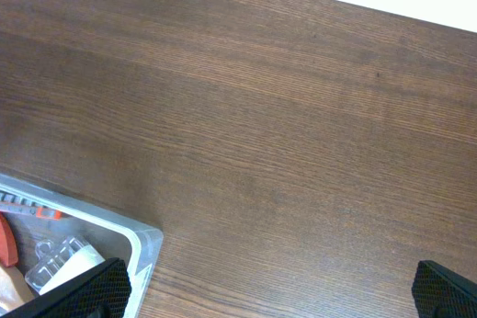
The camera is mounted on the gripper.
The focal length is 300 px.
Q: How far in front of the tool tip does the wooden handle located at (2, 285) sit along the tool axis, ignoring sideways offset? No need to be exact.
A: 0.17 metres.
Q: Could you work out how far sideways the hand has to go to line up with the wooden handle located at (2, 285)? No need to be exact.
A: Left 0.30 metres.
Q: For the tool to point directly at the wooden handle located at (2, 285), does it move up or down in the camera picture?
A: Down.
